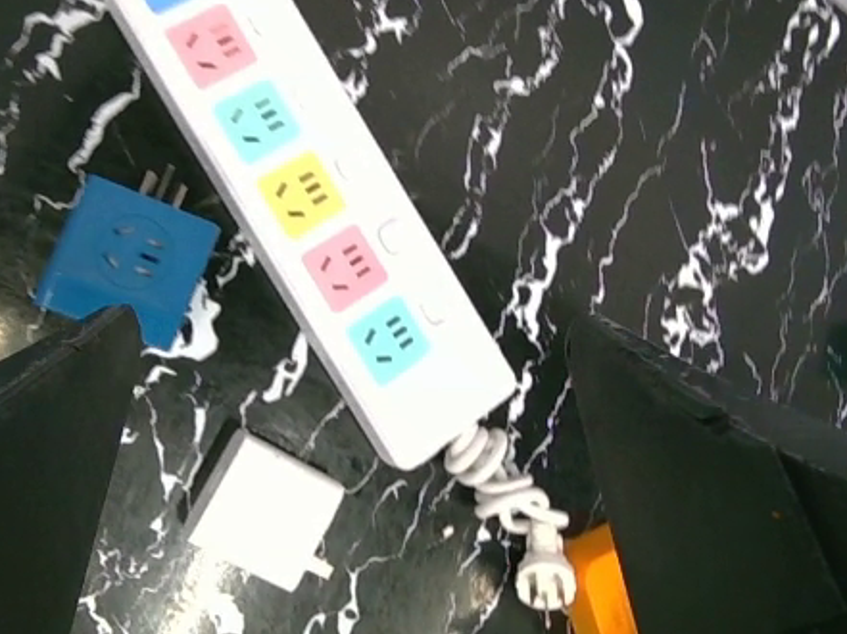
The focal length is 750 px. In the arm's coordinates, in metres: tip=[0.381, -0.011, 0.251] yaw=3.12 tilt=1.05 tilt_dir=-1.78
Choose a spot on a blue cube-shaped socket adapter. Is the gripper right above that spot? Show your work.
Blue cube-shaped socket adapter: pixel (137, 252)
Spot straight below the gripper: (211, 348)
Error right in the image: about -0.039 m
Error up in the image: about 0.038 m
Image right, in the arm's axes = (cos(yaw), sin(yaw)) = (cos(3.12), sin(3.12)) = (-1.000, 0.022)
Image up, in the arm's axes = (-sin(yaw), cos(yaw)) = (-0.022, -1.000)
Move = error right * image right + error up * image up = -0.039 * (-1.000, 0.022) + 0.038 * (-0.022, -1.000) = (0.038, -0.039) m
New position = tip + move = (0.381, -0.011) + (0.038, -0.039) = (0.419, -0.050) m
Distance to move = sqrt(0.038^2 + (-0.039)^2) = 0.054 m
Lined up (within 0.02 m)? 0.054 >= 0.02, so no
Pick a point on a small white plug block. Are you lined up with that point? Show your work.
Small white plug block: pixel (266, 508)
Spot straight below the gripper: (211, 348)
Error right in the image: about 0.025 m
Error up in the image: about -0.072 m
Image right, in the arm's axes = (cos(yaw), sin(yaw)) = (cos(3.12), sin(3.12)) = (-1.000, 0.022)
Image up, in the arm's axes = (-sin(yaw), cos(yaw)) = (-0.022, -1.000)
Move = error right * image right + error up * image up = 0.025 * (-1.000, 0.022) + (-0.072) * (-0.022, -1.000) = (-0.023, 0.073) m
New position = tip + move = (0.381, -0.011) + (-0.023, 0.073) = (0.358, 0.062) m
Distance to move = sqrt((-0.023)^2 + 0.073^2) = 0.077 m
Lined up (within 0.02 m)? 0.077 >= 0.02, so no
